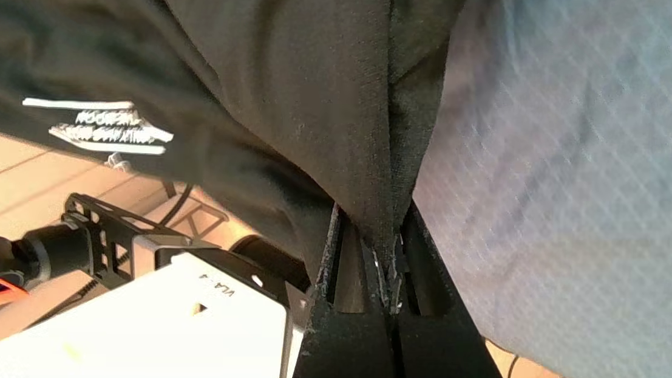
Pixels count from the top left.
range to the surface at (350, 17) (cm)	11.7
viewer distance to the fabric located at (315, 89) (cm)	13.4
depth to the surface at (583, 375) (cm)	19.9
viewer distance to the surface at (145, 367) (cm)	38.9
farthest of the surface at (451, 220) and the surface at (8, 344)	surface at (8, 344)
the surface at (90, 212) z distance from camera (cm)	62.0
